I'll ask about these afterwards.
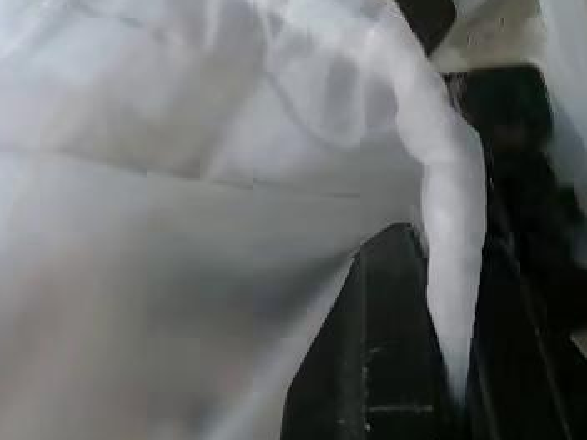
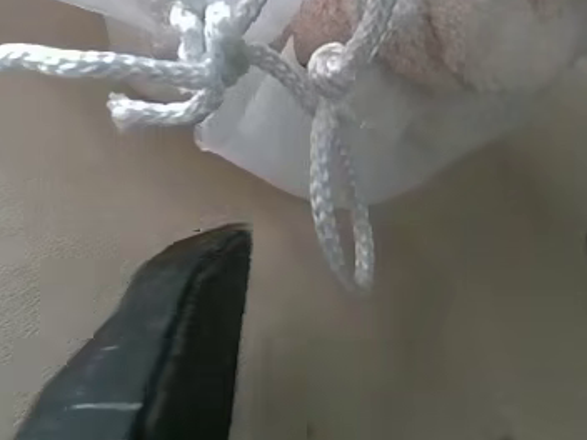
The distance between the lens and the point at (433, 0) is 0.10 m.
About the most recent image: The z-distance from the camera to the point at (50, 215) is 0.11 m.
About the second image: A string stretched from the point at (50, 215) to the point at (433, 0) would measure 0.07 m.
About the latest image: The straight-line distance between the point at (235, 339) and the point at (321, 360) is 0.02 m.
